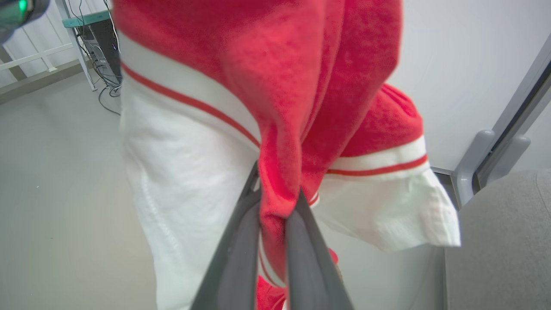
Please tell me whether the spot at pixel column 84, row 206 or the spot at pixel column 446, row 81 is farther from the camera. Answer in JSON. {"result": "spot at pixel column 84, row 206"}
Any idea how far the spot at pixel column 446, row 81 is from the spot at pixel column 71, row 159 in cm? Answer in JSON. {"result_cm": 150.1}
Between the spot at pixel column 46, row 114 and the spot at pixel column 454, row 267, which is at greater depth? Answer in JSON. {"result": "spot at pixel column 46, row 114"}
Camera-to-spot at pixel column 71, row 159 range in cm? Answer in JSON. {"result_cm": 97.5}
